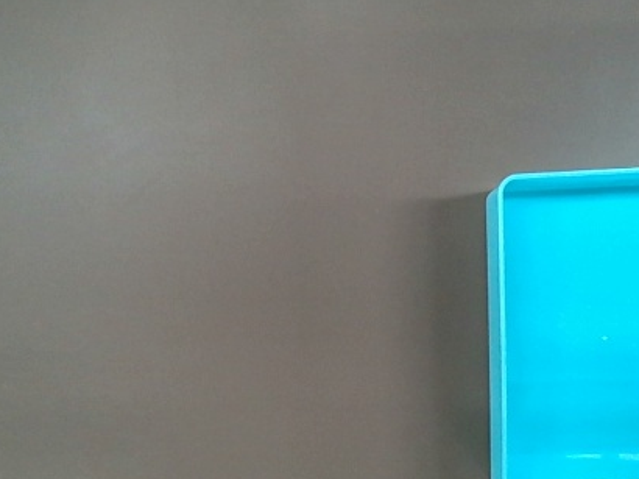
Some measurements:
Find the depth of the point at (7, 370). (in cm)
Somewhere near 61.9 centimetres.
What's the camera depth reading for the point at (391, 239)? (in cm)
Roughly 58.0 centimetres from the viewpoint.
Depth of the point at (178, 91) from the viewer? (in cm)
Roughly 59.0 centimetres from the viewpoint.
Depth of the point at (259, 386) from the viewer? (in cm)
About 59.8 centimetres.
